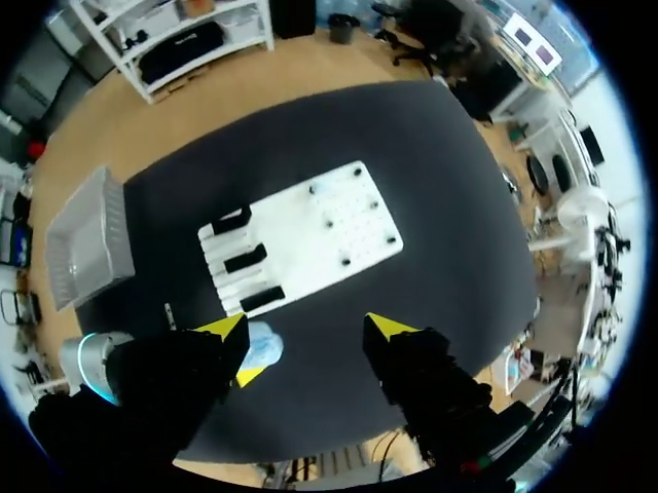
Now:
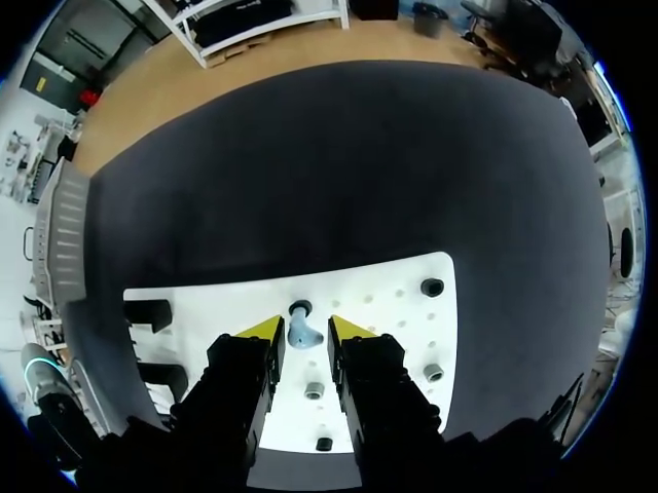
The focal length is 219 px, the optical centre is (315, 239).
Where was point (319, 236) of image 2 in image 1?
[311, 167]
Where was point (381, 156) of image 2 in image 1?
[327, 136]
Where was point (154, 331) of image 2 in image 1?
[246, 218]
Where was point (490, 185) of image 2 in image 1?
[375, 136]
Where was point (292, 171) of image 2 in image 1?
[293, 147]
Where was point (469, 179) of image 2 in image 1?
[364, 136]
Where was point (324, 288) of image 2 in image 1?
[319, 182]
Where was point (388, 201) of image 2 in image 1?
[333, 150]
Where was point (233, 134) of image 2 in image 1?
[259, 136]
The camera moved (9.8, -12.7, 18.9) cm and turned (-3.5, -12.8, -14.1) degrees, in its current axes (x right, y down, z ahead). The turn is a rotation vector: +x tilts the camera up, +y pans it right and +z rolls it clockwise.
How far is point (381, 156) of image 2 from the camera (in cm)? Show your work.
Match in image 1: (327, 136)
Lens distortion: too large to triangulate
Depth by eye: about 13.8 cm
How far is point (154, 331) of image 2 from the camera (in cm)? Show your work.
Match in image 1: (246, 218)
Lens distortion: too large to triangulate
Depth by eye: about 11.5 cm
